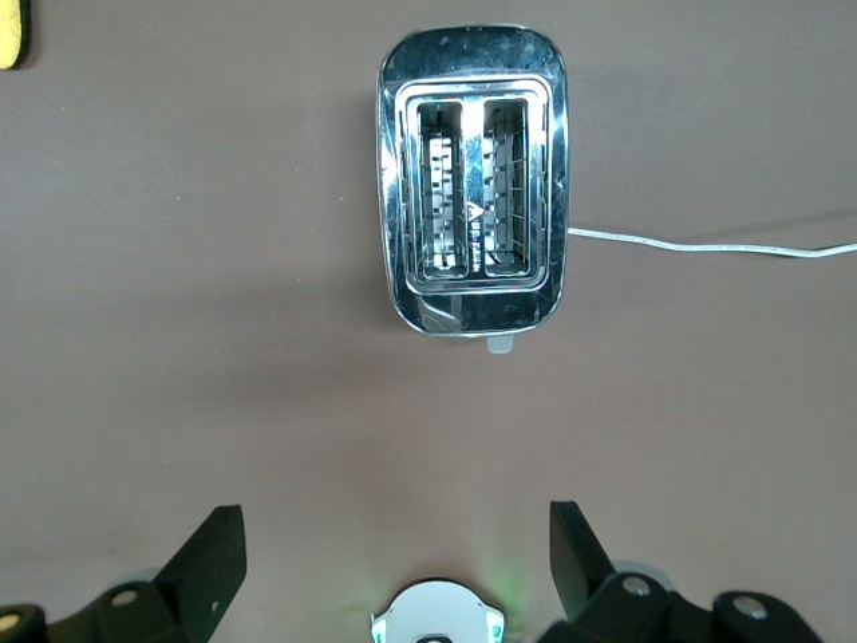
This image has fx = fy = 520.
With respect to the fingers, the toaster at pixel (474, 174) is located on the right.
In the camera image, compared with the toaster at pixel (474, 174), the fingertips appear lower.
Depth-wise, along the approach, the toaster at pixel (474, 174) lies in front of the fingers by 27 centimetres.
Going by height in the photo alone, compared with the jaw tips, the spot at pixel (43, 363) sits higher.
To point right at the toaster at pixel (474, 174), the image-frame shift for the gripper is up.
